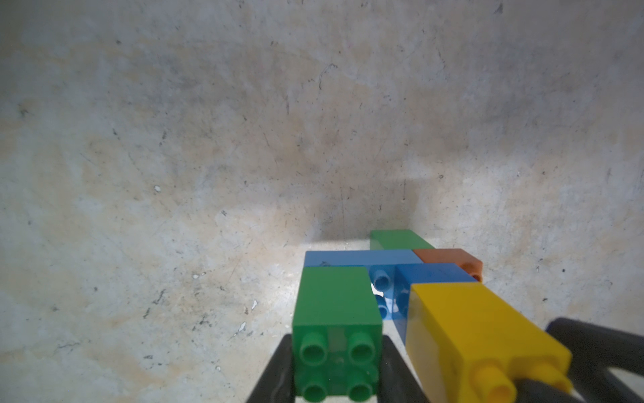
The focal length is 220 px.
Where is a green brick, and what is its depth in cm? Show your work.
Location: (336, 316)
Edge pixels: (292, 334), (381, 333)
Size in pixels = √((381 - 292)² + (334 - 333)²) = 89 px
Physical size ≈ 2.7 cm
Distance = focal length · physical size / size in pixels = 220 · 2.7 / 89 = 6.7 cm
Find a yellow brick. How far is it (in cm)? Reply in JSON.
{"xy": [477, 347], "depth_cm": 6.1}
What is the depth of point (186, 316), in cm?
17.3
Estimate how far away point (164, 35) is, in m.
0.133
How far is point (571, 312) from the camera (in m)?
0.199
